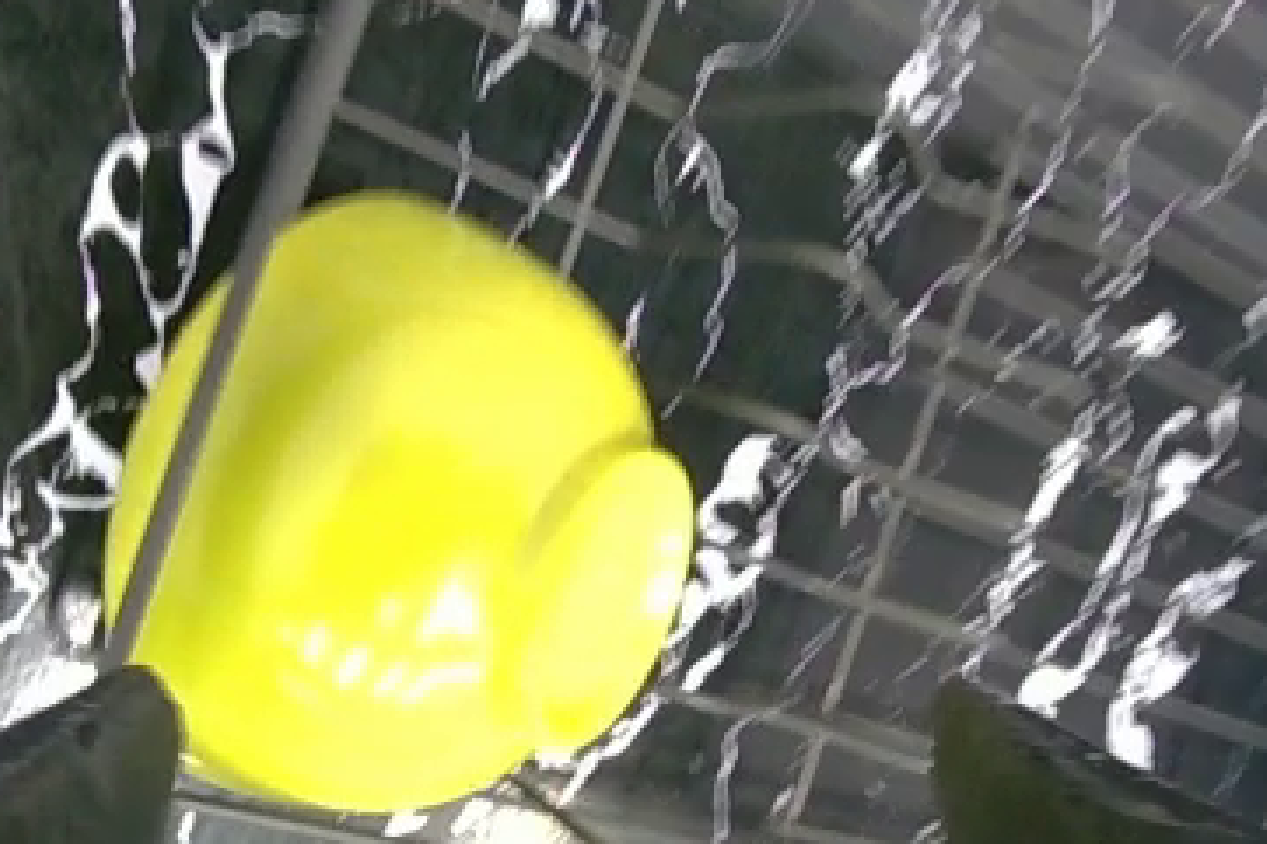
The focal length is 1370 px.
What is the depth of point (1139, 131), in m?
0.39
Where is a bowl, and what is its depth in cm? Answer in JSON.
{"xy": [435, 537], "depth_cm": 20.7}
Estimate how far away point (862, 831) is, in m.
0.40
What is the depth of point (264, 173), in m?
0.29
